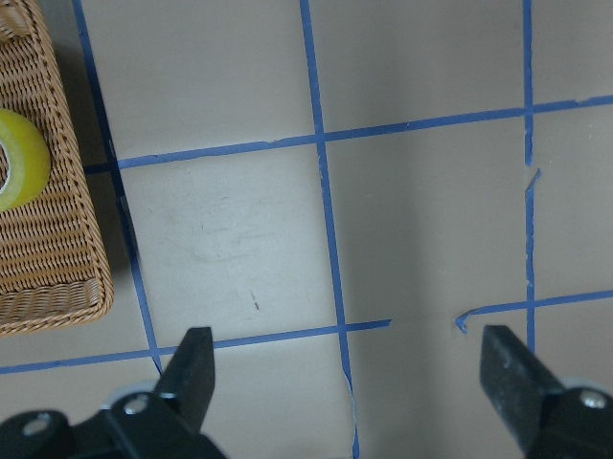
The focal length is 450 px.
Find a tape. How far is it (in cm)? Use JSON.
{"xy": [22, 142], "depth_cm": 45.9}
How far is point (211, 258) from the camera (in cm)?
54.2
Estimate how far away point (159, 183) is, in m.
0.519
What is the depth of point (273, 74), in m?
0.494
